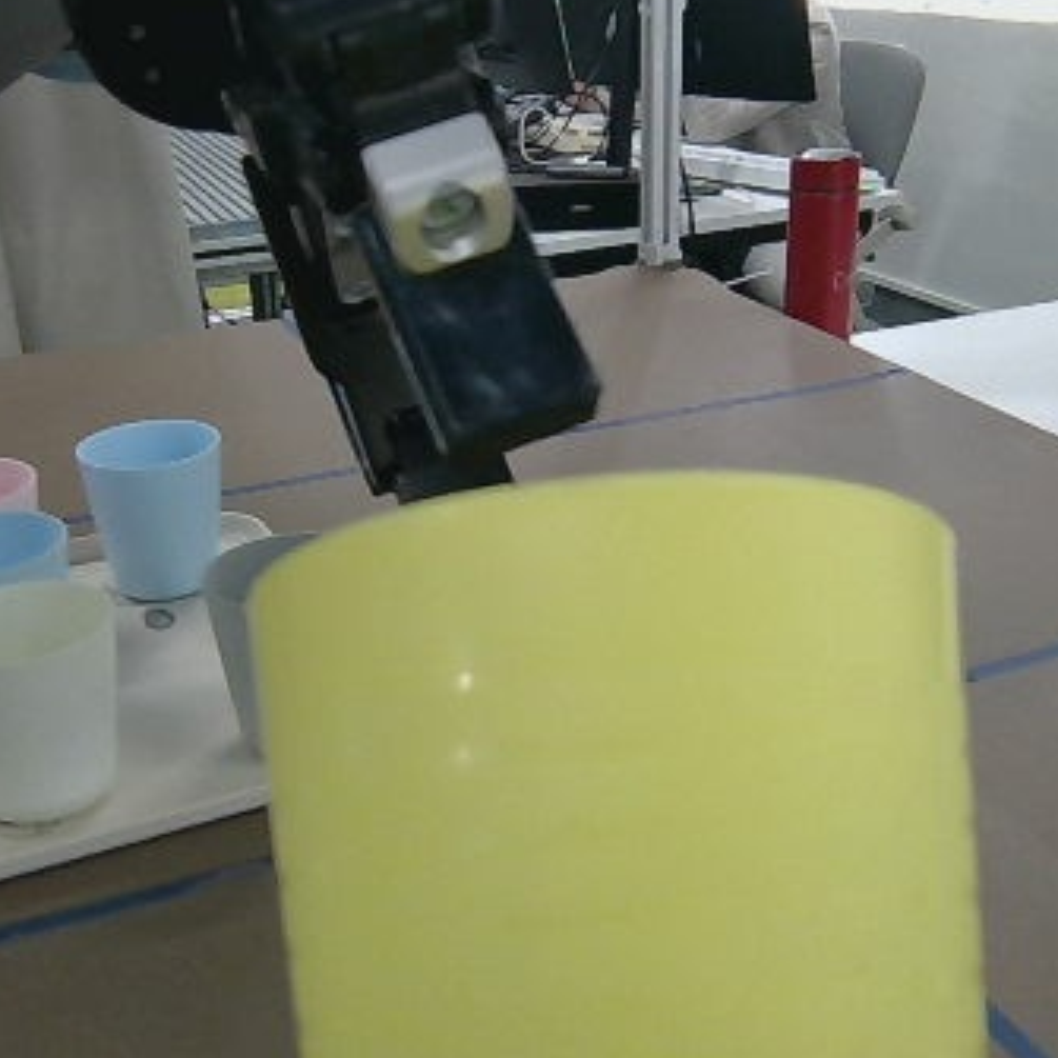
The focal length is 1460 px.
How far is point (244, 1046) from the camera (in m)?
0.49
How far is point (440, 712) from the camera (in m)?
0.11
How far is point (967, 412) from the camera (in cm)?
104.9
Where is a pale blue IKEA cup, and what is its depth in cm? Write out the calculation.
Position in the image: (150, 472)
Opposite edges: (148, 421), (148, 598)
Span in pixels = 598 - 421 = 177 px
True span ≈ 10.2 cm
Depth = focal length * true span / span in pixels = 1460 * 10.2 / 177 = 84.1 cm
